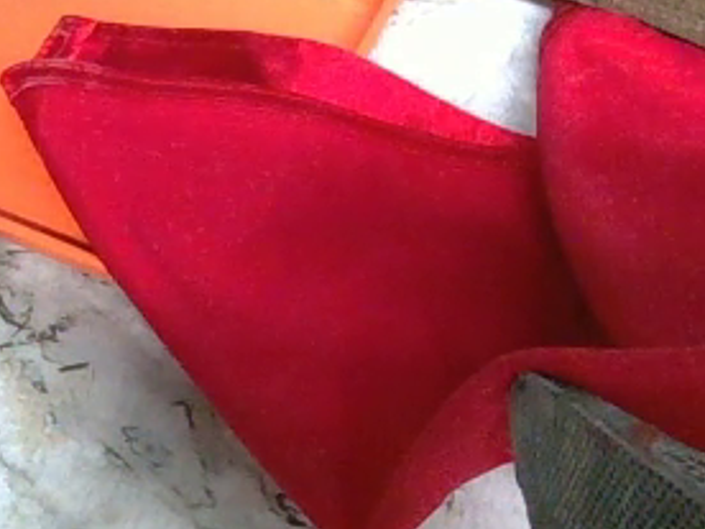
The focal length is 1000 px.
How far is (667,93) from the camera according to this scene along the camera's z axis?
26.9 centimetres

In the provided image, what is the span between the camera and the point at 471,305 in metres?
0.241

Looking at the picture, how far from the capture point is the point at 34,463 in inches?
8.87

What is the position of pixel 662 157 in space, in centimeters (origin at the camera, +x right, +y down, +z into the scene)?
(7.4, -2.6, 25.0)

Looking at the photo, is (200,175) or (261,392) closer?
(261,392)

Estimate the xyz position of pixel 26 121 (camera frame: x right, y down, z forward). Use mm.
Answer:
(-88, -39, 261)

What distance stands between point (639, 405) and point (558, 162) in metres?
0.120

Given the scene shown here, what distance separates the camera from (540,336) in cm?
23.8

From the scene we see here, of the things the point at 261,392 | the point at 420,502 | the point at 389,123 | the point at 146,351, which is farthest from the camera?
the point at 389,123

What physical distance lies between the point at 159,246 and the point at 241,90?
2.02 inches

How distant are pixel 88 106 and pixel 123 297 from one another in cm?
5.2

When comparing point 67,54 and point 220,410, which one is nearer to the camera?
point 220,410

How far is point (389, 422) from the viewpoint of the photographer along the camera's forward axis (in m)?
0.222

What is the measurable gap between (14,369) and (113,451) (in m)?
0.035

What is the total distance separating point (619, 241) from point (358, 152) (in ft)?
0.224

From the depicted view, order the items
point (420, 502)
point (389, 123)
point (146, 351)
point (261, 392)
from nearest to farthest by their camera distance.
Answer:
1. point (420, 502)
2. point (261, 392)
3. point (146, 351)
4. point (389, 123)

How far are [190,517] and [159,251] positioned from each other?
0.206ft

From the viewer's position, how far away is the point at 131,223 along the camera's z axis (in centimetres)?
24.1

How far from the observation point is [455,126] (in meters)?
0.272

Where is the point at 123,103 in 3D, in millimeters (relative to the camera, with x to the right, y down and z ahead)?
(-60, -42, 259)

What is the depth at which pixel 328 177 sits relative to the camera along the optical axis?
0.254 metres

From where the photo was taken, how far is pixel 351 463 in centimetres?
21.6

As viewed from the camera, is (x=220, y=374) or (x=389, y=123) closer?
(x=220, y=374)
